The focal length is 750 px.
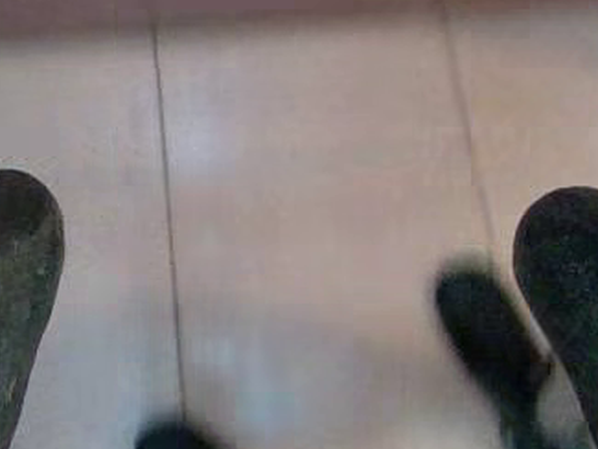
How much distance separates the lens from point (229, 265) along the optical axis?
68.5 cm

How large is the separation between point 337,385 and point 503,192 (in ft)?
0.79

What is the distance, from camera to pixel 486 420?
0.69 meters

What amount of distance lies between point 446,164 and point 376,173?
6.9 centimetres

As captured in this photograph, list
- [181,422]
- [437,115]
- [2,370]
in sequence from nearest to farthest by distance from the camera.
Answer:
1. [2,370]
2. [181,422]
3. [437,115]

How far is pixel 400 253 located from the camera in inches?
27.73

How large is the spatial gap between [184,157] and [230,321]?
0.521 feet

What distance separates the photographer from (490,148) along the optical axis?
0.73m

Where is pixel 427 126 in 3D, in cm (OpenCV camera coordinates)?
(12.5, -9.7, 73.1)

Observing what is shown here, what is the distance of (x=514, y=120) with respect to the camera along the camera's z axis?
29.28 inches

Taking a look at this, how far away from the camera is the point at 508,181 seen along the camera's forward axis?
0.73 meters

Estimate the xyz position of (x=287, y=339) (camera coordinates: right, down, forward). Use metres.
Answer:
(-0.011, 0.102, 0.680)

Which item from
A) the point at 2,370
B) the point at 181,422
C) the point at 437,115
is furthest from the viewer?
the point at 437,115

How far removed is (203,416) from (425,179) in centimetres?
30.0

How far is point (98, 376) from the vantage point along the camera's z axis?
2.149 ft

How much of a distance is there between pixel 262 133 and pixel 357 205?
11.3 centimetres

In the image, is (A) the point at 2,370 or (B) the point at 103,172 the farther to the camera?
(B) the point at 103,172

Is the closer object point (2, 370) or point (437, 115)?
point (2, 370)

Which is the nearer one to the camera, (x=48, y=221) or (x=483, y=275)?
(x=48, y=221)

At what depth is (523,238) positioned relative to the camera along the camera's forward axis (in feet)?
0.35

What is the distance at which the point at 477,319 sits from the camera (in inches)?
26.98

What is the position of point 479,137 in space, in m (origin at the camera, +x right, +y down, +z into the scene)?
(0.175, -0.087, 0.736)

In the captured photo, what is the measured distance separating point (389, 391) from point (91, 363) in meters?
0.26
